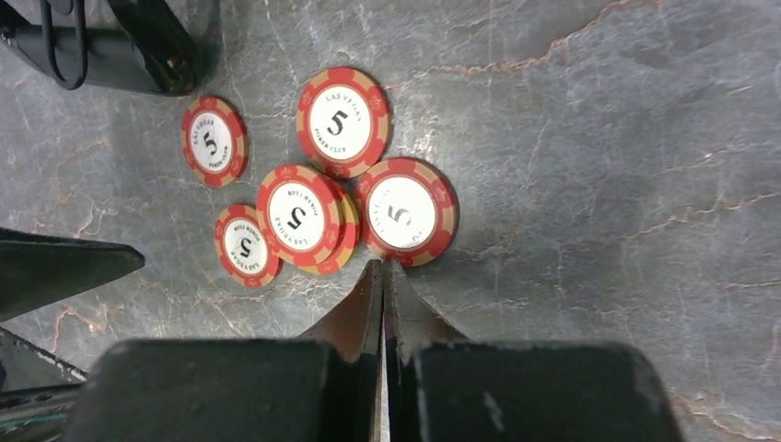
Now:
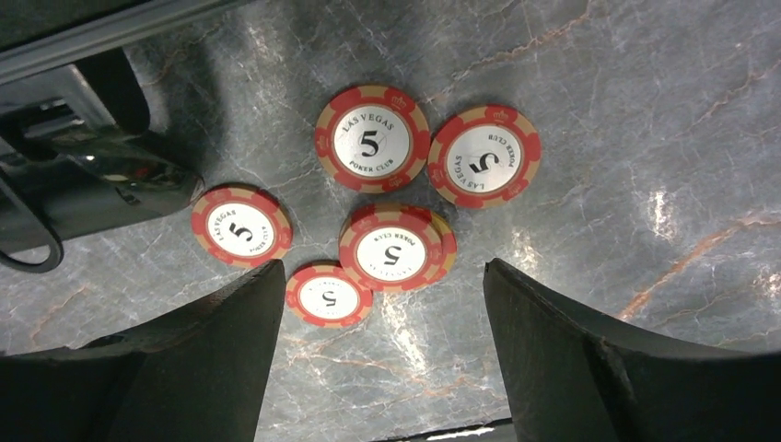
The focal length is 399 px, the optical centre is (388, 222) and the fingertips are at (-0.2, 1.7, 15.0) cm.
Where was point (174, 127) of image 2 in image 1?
[207, 34]
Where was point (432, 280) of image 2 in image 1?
[322, 269]
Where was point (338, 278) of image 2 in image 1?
[259, 230]
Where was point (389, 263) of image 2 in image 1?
[291, 225]
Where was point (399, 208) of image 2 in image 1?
[319, 172]
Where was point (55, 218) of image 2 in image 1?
[100, 54]
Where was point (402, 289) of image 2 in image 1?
[296, 264]
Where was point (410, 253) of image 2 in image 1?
[310, 223]
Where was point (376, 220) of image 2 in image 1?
[295, 172]
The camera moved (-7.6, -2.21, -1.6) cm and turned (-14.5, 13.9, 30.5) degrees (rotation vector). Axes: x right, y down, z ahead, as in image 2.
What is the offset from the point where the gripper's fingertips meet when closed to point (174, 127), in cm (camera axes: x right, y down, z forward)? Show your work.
In image 1: (207, 34)
Lens distortion: small
Without the rotation = (207, 34) rotated by (14.5, -13.9, -30.5) degrees = (-101, 42)
Parallax in x = -101 − 174 = -275 px
Pixels from centre = -101 − 388 = -489 px
Depth = (focal length × move right − pixels from centre × move ahead) / parallax = (399 × (-7.6) − (-489) × (-1.6)) / (-275) = (-3032.4 − 782.4) / (-275) = -3814.8 / (-275) = 13.9 cm
Right of the camera = (x − centre x) × depth / focal length = (174 − 388) × 13.9 / 399 = -7.5 cm
Down from the camera = (y − centre y) × depth / focal length = (127 − 222) × 13.9 / 399 = -3.3 cm
From the fingertips = (right, down, depth) − fingertips = (-7.5, -3.3, 13.9) − (-0.2, 1.7, 15.0) = (-7.3, -5.0, -1.1) cm
Is that point where the fingertips would close? no
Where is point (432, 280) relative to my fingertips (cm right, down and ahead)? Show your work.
In image 1: (322, 269)
Lens distortion: small
Without the rotation = (322, 269) rotated by (14.5, -13.9, -30.5) degrees = (231, 227)
Parallax in x = 231 − 432 = -201 px
Pixels from centre = 231 − 388 = -157 px
Depth = (focal length × move right − pixels from centre × move ahead) / parallax = (399 × (-7.6) − (-157) × (-1.6)) / (-201) = (-3032.4 − 251.2) / (-201) = -3283.6 / (-201) = 16.3 cm
Right of the camera = (x − centre x) × depth / focal length = (432 − 388) × 16.3 / 399 = 1.8 cm
Down from the camera = (y − centre y) × depth / focal length = (280 − 222) × 16.3 / 399 = 2.4 cm
From the fingertips = (right, down, depth) − fingertips = (1.8, 2.4, 16.3) − (-0.2, 1.7, 15.0) = (2.0, 0.7, 1.3) cm
Is that point where the fingertips would close? maybe
